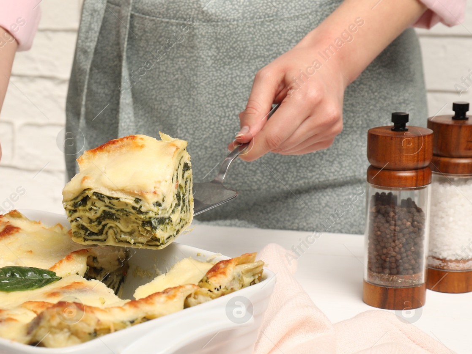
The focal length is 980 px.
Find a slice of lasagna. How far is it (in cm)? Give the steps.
Position in the image: (131, 192)
Opposite edges: (69, 218), (190, 169)
Size in the image = √((190 − 69)² + (218 − 169)²) = 131 px
True size ≈ 9.4 cm
Depth = focal length × true size / size in the image = 980 × 9.4 / 131 = 70.3 cm
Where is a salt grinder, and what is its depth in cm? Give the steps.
Position in the image: (396, 214)
Opposite edges: (393, 309), (402, 113)
Size in the image = √((402 − 393)² + (309 − 113)²) = 196 px
True size ≈ 15.5 cm
Depth = focal length × true size / size in the image = 980 × 15.5 / 196 = 77.5 cm
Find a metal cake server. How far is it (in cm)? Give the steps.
Position in the image: (216, 186)
Opposite edges: (194, 214), (278, 103)
Size in the image = √((278 − 194)² + (214 − 103)²) = 139 px
True size ≈ 10.9 cm
Depth = focal length × true size / size in the image = 980 × 10.9 / 139 = 76.8 cm
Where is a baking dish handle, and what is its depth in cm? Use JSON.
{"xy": [182, 336], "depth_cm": 58.9}
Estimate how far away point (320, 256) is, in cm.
90.8
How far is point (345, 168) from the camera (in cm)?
102.4
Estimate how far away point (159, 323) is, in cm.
59.1
